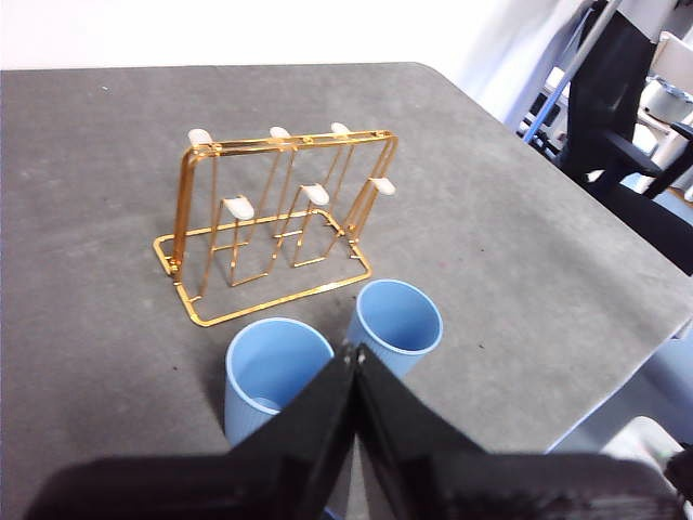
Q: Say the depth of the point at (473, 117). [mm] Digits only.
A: 1045
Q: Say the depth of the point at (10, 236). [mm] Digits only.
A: 498
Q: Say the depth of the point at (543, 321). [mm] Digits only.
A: 661
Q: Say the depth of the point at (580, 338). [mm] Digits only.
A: 658
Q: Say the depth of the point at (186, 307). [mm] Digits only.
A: 504
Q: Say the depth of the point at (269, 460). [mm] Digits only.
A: 57
